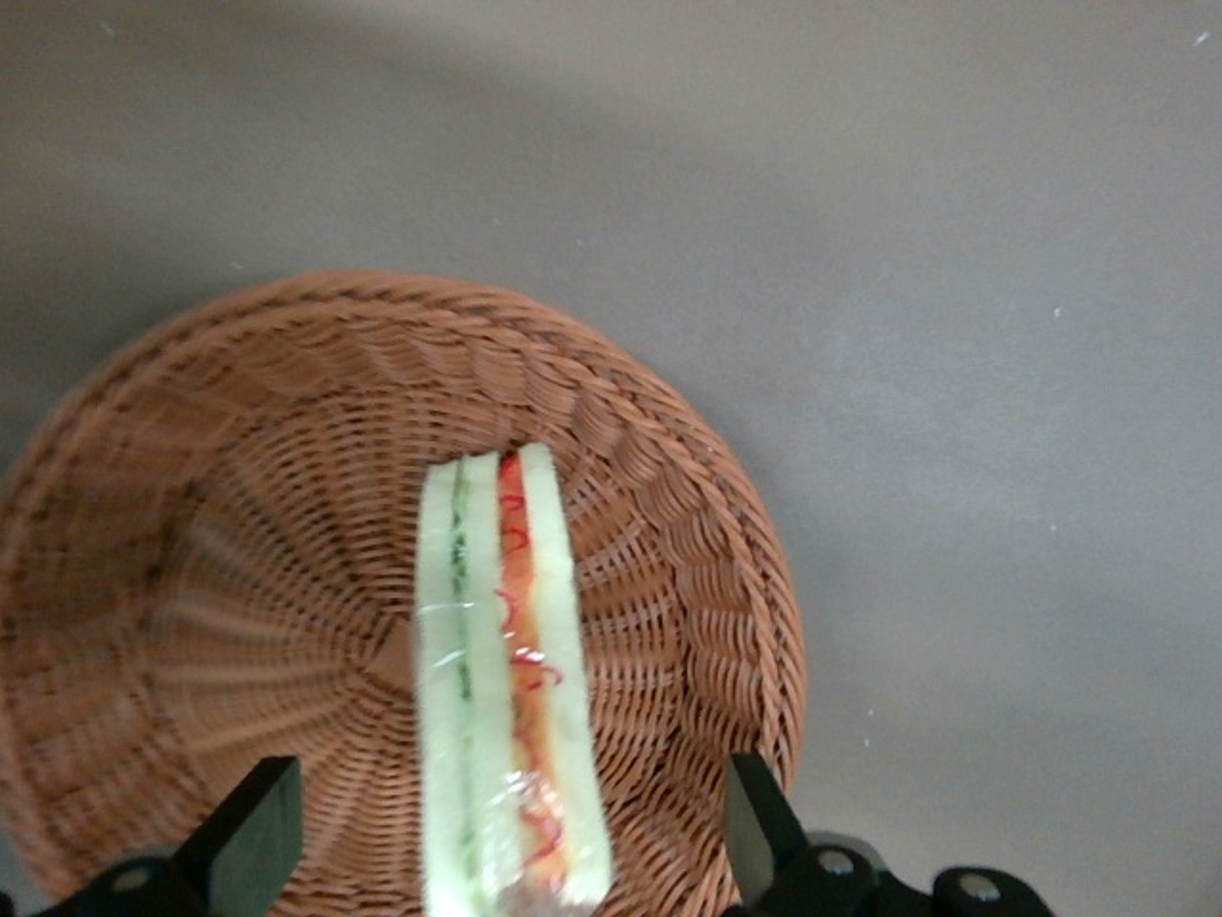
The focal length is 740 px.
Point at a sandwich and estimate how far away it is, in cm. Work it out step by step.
Position in the image: (503, 669)
Edges: (416, 685), (587, 678)
Size in the image = √((587 - 416)² + (685 - 678)²) = 171 px
True size ≈ 5.0 cm
Distance = focal length × true size / size in the image = 740 × 5.0 / 171 = 21.6 cm
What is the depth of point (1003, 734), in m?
0.318
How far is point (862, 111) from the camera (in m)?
0.280
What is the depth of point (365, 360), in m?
0.262
